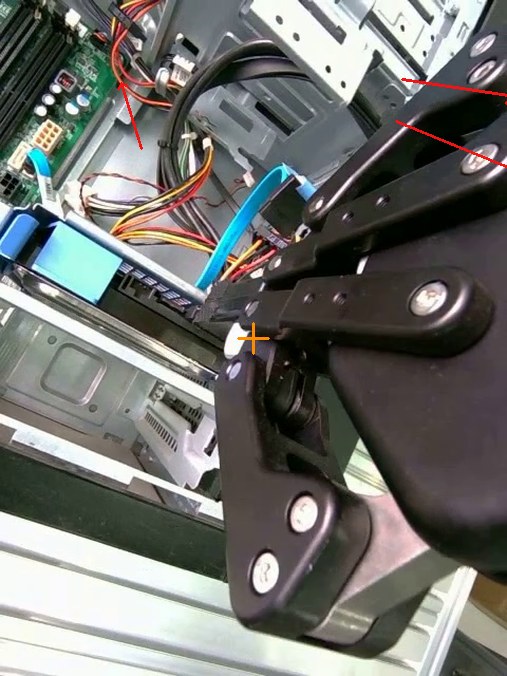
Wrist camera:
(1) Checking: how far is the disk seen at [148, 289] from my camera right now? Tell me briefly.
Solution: Depth: 173 mm.
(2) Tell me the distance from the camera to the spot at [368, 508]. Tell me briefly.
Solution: About 70 mm from the camera.
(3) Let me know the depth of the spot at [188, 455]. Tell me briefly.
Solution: 203 mm.
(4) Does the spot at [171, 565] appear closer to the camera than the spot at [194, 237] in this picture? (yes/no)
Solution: Yes
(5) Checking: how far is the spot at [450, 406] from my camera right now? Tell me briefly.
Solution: Depth: 59 mm.
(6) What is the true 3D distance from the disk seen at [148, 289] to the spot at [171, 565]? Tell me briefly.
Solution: approx 108 mm
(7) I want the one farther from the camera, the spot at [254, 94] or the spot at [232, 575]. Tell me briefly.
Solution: Farther: the spot at [254, 94]
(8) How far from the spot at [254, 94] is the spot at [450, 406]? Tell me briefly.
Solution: Close to 349 mm.
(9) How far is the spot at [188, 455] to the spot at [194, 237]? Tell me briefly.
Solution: ~133 mm
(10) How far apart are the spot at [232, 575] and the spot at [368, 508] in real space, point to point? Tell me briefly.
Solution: Looks like 28 mm.
